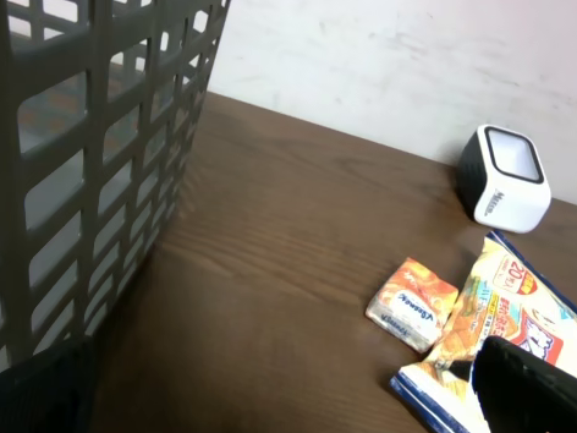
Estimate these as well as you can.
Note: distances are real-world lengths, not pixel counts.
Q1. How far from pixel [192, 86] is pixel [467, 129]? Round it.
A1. I'd say 50 centimetres.

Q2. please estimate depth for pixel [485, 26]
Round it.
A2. About 51 centimetres from the camera.

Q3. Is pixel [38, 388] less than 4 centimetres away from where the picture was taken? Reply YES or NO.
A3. NO.

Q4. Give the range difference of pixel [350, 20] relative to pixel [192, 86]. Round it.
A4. It's 31 centimetres deeper.

